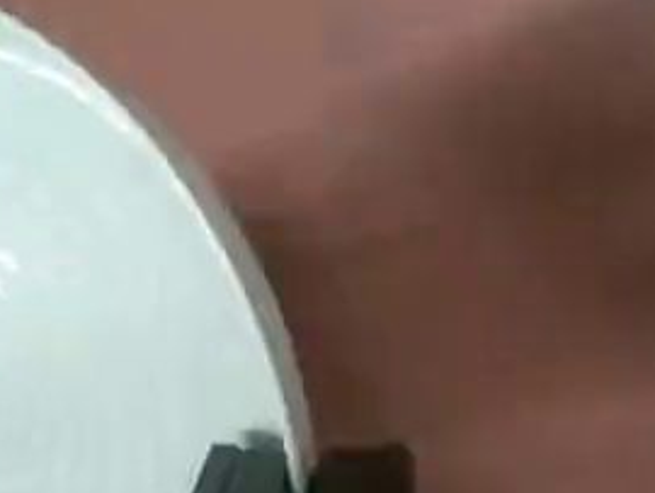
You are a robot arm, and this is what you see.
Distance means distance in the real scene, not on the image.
Based on this photo, what's the distance between the point at (338, 95) and the point at (420, 384)? Answer: 18.8 cm
Based on this photo, what's the distance between the point at (544, 426) and the point at (648, 10)? Answer: 25.1 cm
Based on this photo, what's the distance between the point at (423, 151) and the point at (547, 387)? Answer: 15.8 cm
depth check: the point at (338, 95) vs the point at (648, 10), which is farther Answer: the point at (338, 95)
